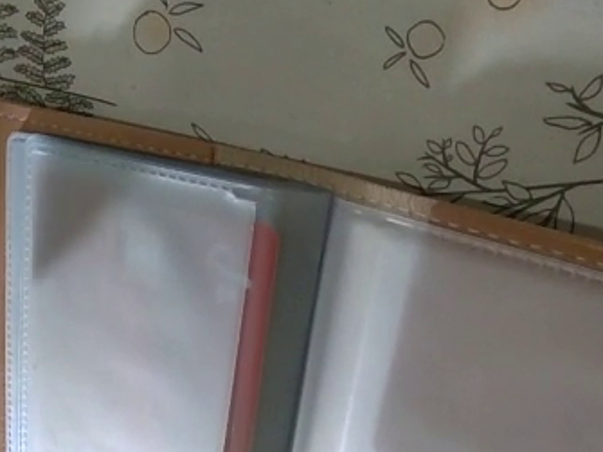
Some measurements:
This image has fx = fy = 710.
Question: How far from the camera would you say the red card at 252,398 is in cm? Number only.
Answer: 12.2

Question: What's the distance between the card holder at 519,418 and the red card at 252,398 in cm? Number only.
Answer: 4.5

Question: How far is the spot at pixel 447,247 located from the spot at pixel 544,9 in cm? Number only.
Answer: 3.6

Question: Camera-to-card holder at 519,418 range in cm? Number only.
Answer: 10.2

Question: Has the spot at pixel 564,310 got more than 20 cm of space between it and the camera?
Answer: No

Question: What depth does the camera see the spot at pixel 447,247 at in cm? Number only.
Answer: 10.5

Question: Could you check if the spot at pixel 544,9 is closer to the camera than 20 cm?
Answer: Yes

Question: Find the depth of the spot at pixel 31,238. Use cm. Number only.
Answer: 14.1

